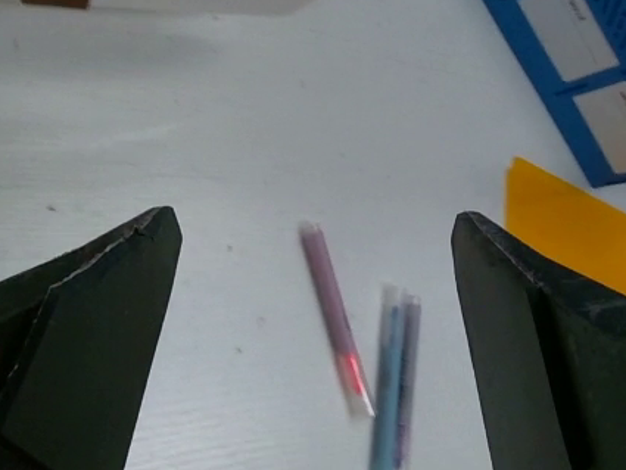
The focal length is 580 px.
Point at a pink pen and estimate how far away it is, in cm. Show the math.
Pixel: (310, 233)
Endpoints: (308, 223), (363, 416)
Apparent span = sqrt((363 - 308)**2 + (416 - 223)**2) = 201 px
Physical span ~ 12.3 cm
Distance = focal length * physical span / apparent span = 580 * 12.3 / 201 = 35.5 cm
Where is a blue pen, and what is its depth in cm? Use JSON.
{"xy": [392, 317], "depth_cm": 38.1}
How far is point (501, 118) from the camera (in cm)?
50.1
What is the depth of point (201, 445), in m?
0.292
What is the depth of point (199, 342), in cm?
30.2
